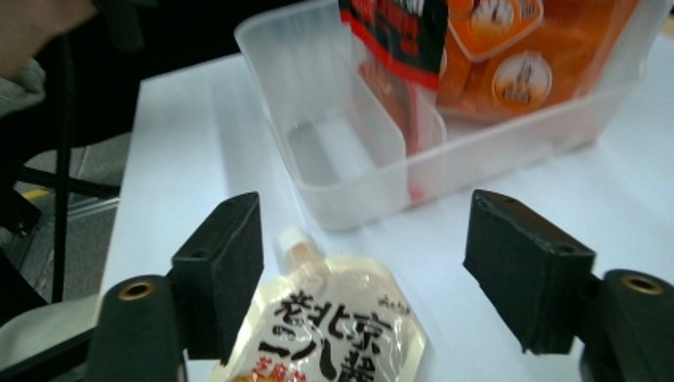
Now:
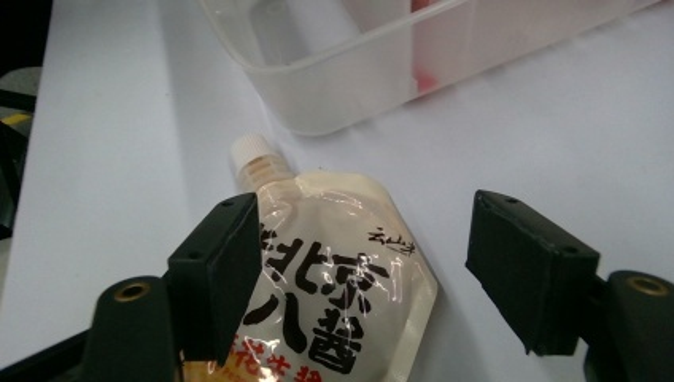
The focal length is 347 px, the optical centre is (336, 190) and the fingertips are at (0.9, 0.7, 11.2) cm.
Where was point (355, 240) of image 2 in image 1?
[368, 303]
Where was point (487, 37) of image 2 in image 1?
[456, 169]
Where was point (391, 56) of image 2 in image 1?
[394, 182]
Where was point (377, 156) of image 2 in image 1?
[382, 246]
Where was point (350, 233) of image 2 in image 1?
[365, 298]
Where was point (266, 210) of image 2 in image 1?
[304, 282]
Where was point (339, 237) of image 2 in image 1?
[357, 301]
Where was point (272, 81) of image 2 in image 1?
[315, 195]
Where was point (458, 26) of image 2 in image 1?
[436, 164]
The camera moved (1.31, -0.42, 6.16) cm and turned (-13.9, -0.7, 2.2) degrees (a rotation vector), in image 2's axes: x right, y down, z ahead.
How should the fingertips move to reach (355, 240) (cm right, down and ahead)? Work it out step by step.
Match in image 1: (368, 303)
Lens distortion: small
Corrected for the turn = (368, 303) rotated by (13.9, 0.7, -2.2) degrees = (373, 214)
Shift in y = 214 - 240 = -26 px
Pixels from centre = 214 - 190 = 24 px
Depth = (focal length × move down - pixels from centre × move ahead) / shift = (347 × (-0.42) - 24 × 6.16) / (-26) = (-145.74 - 147.84) / (-26) = -293.58 / (-26) = 11.3 cm
Right of the camera = (x - centre x) × depth / focal length = (355 - 336) × 11.3 / 347 = 0.6 cm
Down from the camera = (y - centre y) × depth / focal length = (240 - 190) × 11.3 / 347 = 1.6 cm
From the fingertips = (right, down, depth) - fingertips = (0.6, 1.6, 11.3) - (0.9, 0.7, 11.2) = (-0.3, 0.9, 0.1) cm
Between the fingers? yes
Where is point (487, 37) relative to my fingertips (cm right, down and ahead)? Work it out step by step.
Match in image 1: (456, 169)
Lens distortion: small
Corrected for the turn = (456, 169) rotated by (13.9, 0.7, -2.2) degrees = (464, 76)
Shift in y = 76 - 37 = 39 px
Pixels from centre = 76 - 190 = -114 px
Depth = (focal length × move down - pixels from centre × move ahead) / shift = (347 × (-0.42) - (-114) × 6.16) / 39 = (-145.74 - (-702.24)) / 39 = 556.5 / 39 = 14.3 cm
Right of the camera = (x - centre x) × depth / focal length = (487 - 336) × 14.3 / 347 = 6.2 cm
Down from the camera = (y - centre y) × depth / focal length = (37 - 190) × 14.3 / 347 = -6.3 cm
From the fingertips = (right, down, depth) - fingertips = (6.2, -6.3, 14.3) - (0.9, 0.7, 11.2) = (5.3, -7.0, 3.1) cm
Between the fingers? no
